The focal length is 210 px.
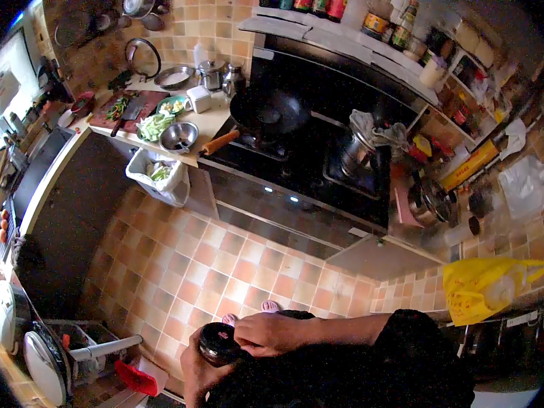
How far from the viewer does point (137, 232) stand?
122.3cm

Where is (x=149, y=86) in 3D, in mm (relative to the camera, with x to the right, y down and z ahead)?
(-690, -666, 896)

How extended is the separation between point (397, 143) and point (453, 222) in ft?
1.95

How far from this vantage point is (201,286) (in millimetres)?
1277

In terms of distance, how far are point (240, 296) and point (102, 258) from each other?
3.386 ft

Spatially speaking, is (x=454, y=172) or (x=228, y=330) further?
(x=454, y=172)

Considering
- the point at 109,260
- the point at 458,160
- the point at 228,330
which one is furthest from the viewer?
the point at 109,260

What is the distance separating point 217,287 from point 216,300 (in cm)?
9.5

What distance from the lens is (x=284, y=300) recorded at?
1.32 meters

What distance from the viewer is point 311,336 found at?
29.7cm

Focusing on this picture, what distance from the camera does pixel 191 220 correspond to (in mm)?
1351

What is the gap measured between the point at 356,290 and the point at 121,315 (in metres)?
1.74

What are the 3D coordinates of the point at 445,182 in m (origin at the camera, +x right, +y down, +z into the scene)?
(0.873, -0.117, 0.783)

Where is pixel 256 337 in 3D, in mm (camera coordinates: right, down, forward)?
(-26, 224, 301)

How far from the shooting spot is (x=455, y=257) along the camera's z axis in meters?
0.73

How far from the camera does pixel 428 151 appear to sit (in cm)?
81.2

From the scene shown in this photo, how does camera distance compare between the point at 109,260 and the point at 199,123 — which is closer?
the point at 199,123

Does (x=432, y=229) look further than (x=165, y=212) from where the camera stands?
No

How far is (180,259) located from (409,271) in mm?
1594

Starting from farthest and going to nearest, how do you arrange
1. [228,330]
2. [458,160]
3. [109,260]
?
[109,260]
[458,160]
[228,330]

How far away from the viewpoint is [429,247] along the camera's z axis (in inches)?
31.23

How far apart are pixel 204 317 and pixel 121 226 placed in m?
0.85

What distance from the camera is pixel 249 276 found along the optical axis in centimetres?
137.2
